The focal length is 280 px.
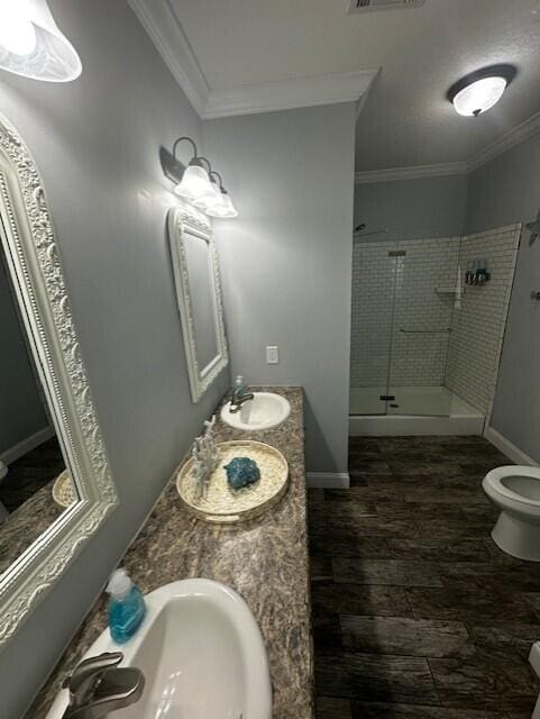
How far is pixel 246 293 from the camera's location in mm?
1804

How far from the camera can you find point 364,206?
9.78 feet

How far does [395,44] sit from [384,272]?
206 cm

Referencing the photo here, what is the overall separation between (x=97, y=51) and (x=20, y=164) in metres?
0.54

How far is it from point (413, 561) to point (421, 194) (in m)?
3.21

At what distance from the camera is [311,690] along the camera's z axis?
53cm

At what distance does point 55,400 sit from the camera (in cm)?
59

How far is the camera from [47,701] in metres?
0.53

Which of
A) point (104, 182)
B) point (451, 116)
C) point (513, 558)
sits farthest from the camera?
point (451, 116)

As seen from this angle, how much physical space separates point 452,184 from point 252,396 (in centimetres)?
299

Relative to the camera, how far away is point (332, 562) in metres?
1.58

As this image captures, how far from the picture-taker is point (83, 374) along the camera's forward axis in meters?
0.65

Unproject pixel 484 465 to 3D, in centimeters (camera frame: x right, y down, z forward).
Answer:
(177, 87, 231)

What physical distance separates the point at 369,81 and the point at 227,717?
2.31m

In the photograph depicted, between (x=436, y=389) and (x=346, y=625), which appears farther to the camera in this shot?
(x=436, y=389)

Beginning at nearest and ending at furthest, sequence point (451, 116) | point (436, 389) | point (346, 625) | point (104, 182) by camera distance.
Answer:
1. point (104, 182)
2. point (346, 625)
3. point (451, 116)
4. point (436, 389)

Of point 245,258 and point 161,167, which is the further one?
point 245,258

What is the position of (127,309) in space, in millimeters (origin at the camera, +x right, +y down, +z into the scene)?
(-438, -154, 864)

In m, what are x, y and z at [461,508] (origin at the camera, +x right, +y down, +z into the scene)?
(1.30, 1.01, 1.91)

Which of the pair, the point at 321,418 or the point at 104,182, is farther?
the point at 321,418

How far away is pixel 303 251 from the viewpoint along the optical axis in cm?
169

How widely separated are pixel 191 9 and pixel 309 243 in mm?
1012

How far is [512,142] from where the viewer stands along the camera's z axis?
220 cm
